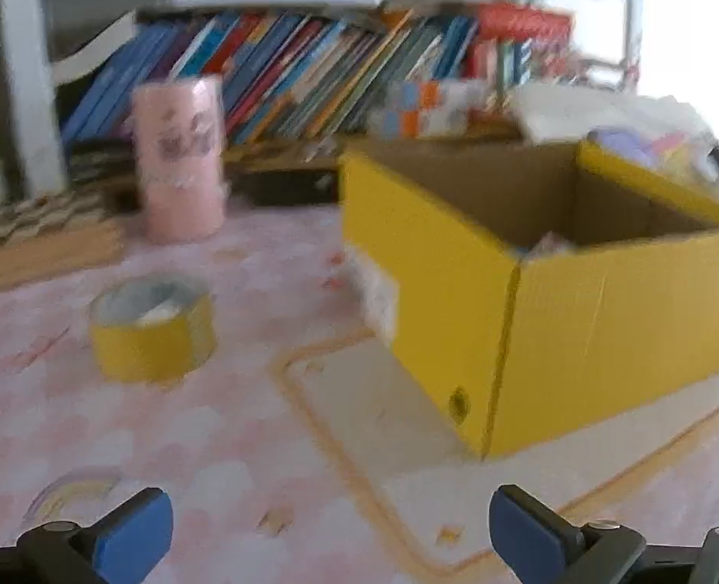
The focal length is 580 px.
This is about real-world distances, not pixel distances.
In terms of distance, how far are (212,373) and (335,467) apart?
12.1 centimetres

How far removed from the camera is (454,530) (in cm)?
26.0

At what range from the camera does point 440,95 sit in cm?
82.6

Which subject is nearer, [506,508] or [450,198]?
[506,508]

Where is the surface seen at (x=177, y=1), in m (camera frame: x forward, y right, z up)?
(0.620, -0.216, 0.362)

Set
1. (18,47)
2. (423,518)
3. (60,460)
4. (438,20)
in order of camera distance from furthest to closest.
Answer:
(438,20) > (18,47) > (60,460) > (423,518)

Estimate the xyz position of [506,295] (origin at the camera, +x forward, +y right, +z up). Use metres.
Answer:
(0.256, 0.066, -0.001)

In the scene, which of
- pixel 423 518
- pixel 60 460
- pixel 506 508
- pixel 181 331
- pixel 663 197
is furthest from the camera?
pixel 663 197

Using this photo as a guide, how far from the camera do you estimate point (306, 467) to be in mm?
298

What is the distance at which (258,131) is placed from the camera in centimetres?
78.8

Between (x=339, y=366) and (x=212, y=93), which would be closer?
(x=339, y=366)

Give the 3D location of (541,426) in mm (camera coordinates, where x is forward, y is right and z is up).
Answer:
(305, 102, -73)

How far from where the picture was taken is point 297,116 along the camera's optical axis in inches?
31.60

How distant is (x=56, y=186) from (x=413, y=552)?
0.584 meters

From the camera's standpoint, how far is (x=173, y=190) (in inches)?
21.64

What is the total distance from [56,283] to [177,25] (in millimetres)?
389

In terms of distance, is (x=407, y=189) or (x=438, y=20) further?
(x=438, y=20)

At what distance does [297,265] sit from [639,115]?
0.577 m

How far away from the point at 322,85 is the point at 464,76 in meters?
0.246

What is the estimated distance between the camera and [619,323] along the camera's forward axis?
291 millimetres

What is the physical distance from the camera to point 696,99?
144.6 cm

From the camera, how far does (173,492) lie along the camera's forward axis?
278 millimetres

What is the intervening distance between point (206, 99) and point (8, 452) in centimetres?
37.7
